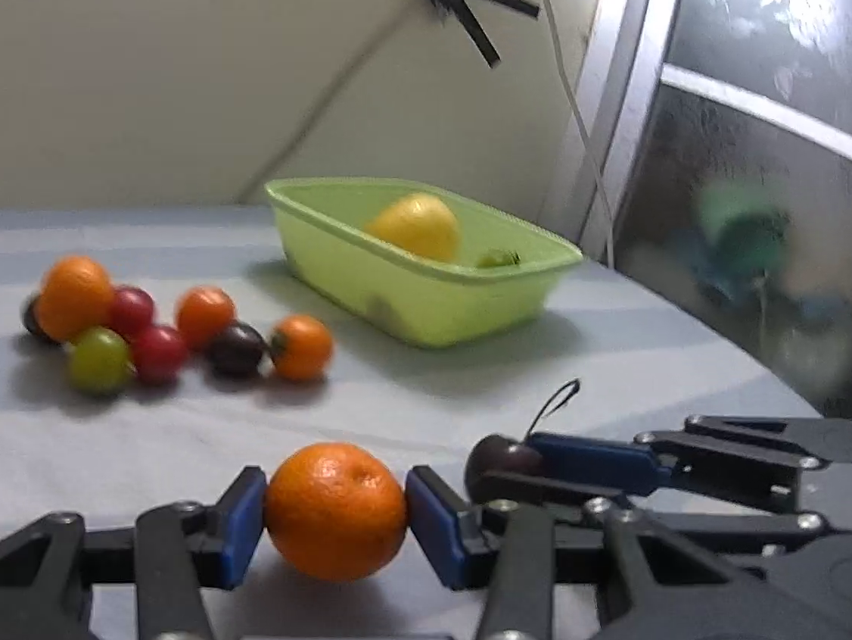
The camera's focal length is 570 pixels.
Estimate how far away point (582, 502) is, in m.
0.140
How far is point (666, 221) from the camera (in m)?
0.611
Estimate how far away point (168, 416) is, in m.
0.216
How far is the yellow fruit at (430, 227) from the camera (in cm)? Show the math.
True span ≈ 4.9 cm
Edge pixels: (386, 207), (459, 241)
Apparent span = sqrt((459 - 386)^2 + (241 - 207)^2) = 81 px
Distance = focal length * true span / apparent span = 570 * 4.9 / 81 = 34.5 cm
